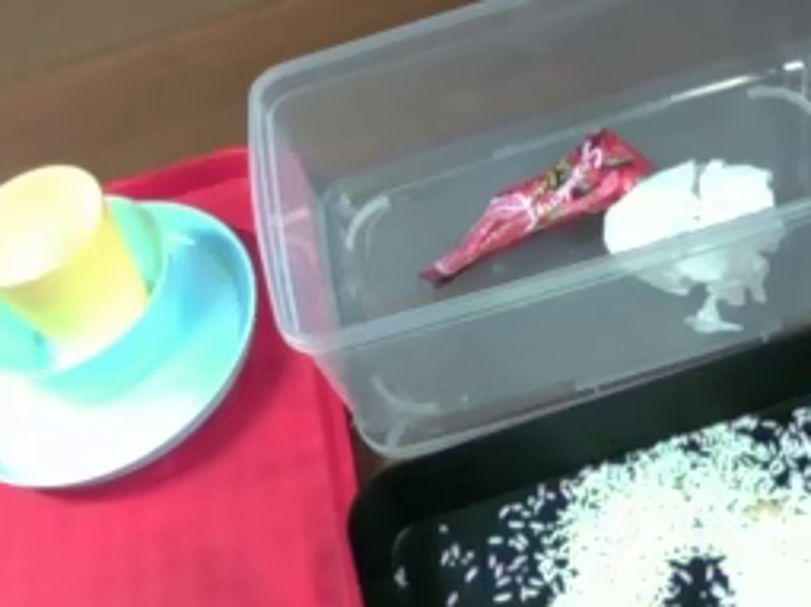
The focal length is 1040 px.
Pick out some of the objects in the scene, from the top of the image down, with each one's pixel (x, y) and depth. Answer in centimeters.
red candy wrapper: [602, 170], 55.5 cm
white crumpled tissue: [682, 198], 50.2 cm

